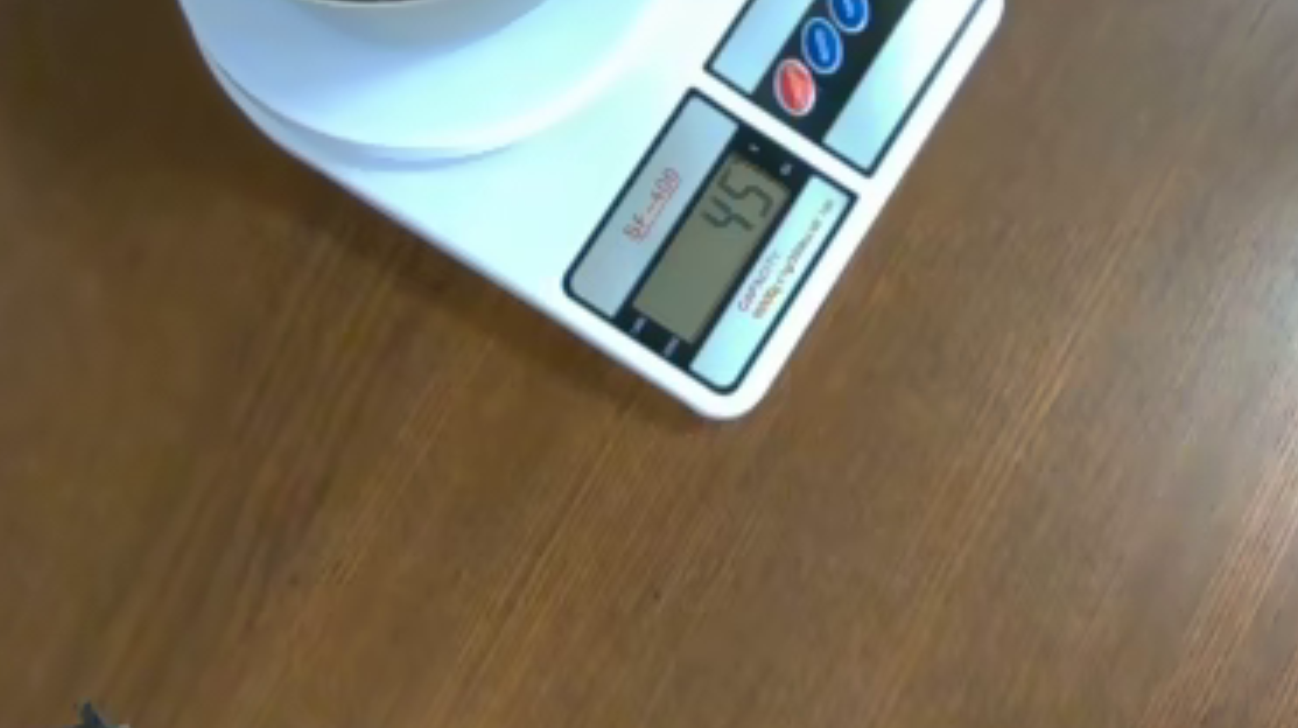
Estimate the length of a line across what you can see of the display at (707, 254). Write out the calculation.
True size ≈ 5.2 cm
Edge pixels: (661, 326), (762, 170)
Apparent size = √((762 - 661)² + (326 - 170)²) = 186 px
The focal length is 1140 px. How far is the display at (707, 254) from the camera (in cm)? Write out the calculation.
Depth = focal length × true size / apparent size = 1140 × 5.2 / 186 = 31.9 cm
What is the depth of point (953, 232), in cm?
33.1
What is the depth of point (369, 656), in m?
0.317
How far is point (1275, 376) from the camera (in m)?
0.324
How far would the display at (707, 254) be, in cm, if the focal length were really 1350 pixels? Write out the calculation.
Depth = focal length × true size / apparent size = 1350 × 5.2 / 186 = 37.7 cm
